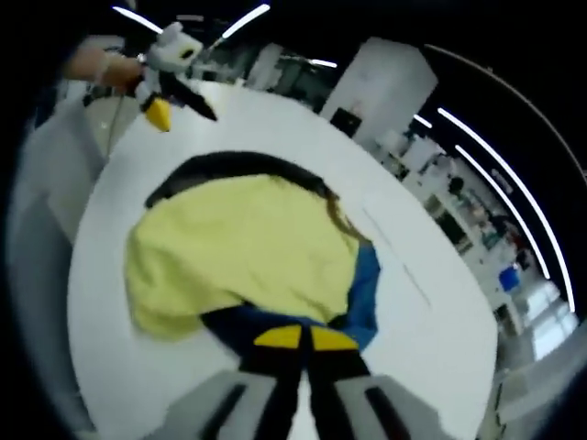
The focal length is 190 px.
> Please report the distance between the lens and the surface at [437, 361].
Somewhere near 23 centimetres.
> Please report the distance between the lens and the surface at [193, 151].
Somewhere near 33 centimetres.
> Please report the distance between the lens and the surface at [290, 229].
Somewhere near 29 centimetres.
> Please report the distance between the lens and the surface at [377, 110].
Somewhere near 214 centimetres.
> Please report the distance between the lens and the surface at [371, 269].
Somewhere near 31 centimetres.
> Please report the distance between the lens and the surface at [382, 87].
Somewhere near 190 centimetres.
